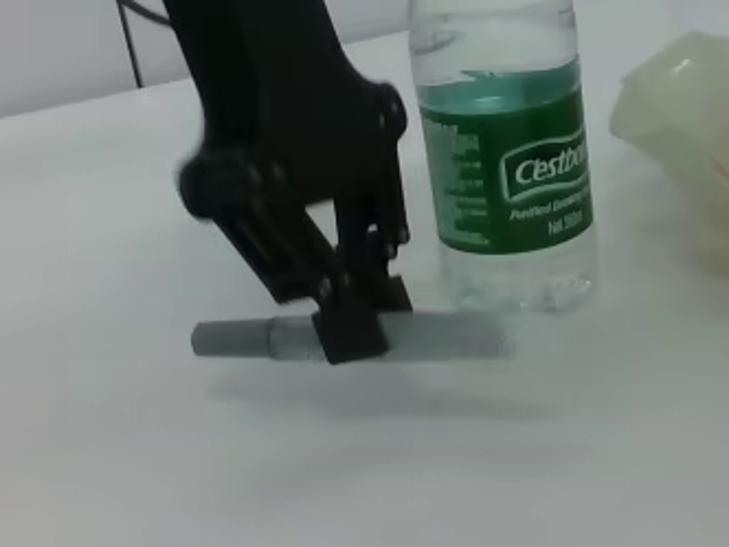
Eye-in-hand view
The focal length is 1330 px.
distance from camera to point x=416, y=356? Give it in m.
Approx. 0.421 metres
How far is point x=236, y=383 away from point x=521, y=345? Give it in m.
Approx. 0.102 metres
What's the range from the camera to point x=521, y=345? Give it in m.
Approx. 0.469 metres
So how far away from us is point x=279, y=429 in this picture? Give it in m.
Approx. 0.443 metres
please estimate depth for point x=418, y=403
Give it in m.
Approx. 0.443 metres
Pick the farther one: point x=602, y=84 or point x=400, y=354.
Point x=602, y=84
